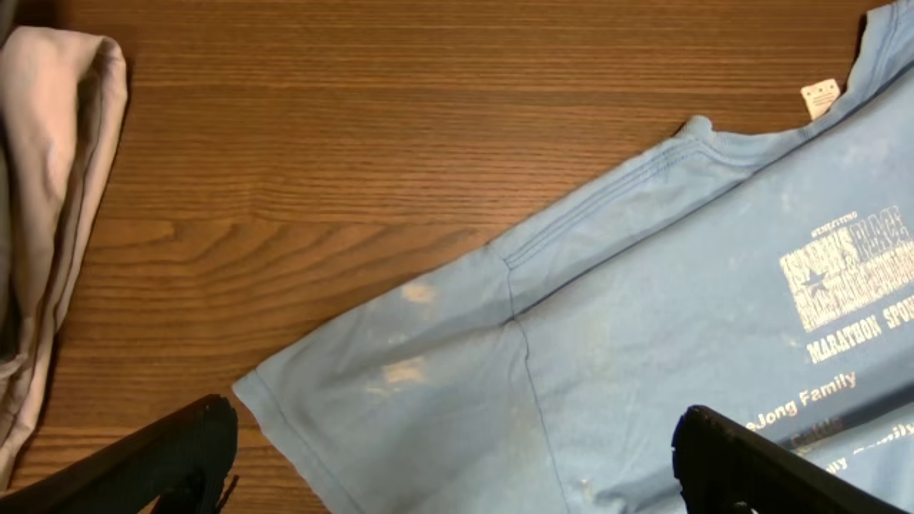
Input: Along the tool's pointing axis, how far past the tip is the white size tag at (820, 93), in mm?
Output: 258mm
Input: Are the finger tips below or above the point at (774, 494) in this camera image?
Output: above
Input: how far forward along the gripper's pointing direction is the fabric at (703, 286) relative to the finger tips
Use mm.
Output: 183mm
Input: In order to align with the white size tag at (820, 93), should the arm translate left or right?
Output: right
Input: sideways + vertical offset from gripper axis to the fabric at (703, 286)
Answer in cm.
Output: right 15cm, down 7cm
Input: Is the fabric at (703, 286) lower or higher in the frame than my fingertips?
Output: higher
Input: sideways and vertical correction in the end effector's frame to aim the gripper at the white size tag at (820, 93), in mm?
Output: right 244mm, up 36mm
